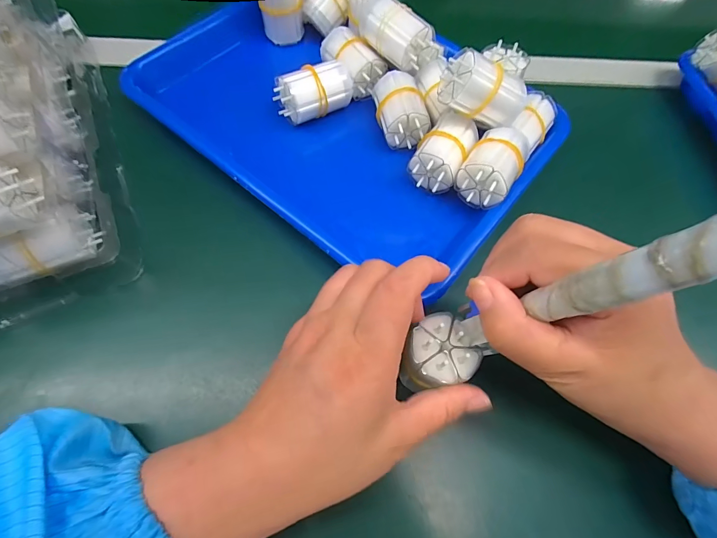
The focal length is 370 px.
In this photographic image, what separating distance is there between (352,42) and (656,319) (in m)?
0.312

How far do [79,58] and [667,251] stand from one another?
46.2 centimetres

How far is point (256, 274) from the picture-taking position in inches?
11.34

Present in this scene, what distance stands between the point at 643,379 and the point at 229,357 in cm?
22.8

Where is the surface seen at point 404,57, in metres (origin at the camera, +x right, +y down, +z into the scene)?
(0.039, -0.177, 0.310)

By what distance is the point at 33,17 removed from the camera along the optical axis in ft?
1.028

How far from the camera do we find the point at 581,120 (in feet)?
1.335

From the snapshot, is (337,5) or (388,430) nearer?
(388,430)

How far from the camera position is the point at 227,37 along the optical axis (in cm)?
36.5

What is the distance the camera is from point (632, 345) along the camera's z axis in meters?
0.150

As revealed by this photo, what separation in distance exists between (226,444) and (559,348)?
159 mm

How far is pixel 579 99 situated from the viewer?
40.3cm

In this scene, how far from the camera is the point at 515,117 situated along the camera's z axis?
28.7cm

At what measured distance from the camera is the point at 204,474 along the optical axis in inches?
6.56

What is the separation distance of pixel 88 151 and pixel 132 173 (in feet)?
0.106

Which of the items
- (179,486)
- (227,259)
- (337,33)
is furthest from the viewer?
(337,33)

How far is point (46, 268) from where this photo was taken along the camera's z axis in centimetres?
24.2

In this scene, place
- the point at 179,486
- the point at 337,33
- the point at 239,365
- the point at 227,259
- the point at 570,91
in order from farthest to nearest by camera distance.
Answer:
1. the point at 570,91
2. the point at 337,33
3. the point at 227,259
4. the point at 239,365
5. the point at 179,486

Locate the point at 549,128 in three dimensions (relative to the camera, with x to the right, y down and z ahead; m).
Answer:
(0.165, -0.121, 0.319)

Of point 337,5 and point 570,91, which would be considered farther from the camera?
point 570,91

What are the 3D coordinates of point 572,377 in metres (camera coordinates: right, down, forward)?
(0.095, 0.048, 0.163)

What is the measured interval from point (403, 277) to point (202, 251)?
184 mm
